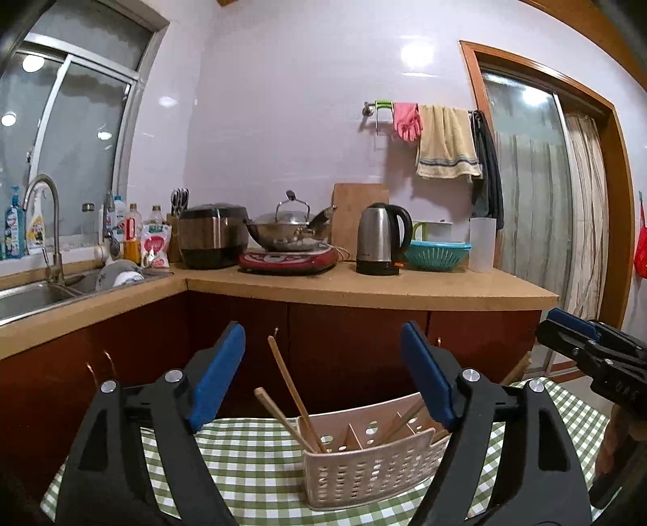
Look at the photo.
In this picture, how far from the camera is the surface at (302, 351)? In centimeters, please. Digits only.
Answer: 65.0
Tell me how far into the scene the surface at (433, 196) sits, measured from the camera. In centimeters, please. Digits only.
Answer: 103.8
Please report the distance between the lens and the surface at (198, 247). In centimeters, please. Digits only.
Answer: 80.6
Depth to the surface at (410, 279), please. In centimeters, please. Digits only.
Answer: 72.4
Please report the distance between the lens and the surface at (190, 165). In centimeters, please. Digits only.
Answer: 130.1
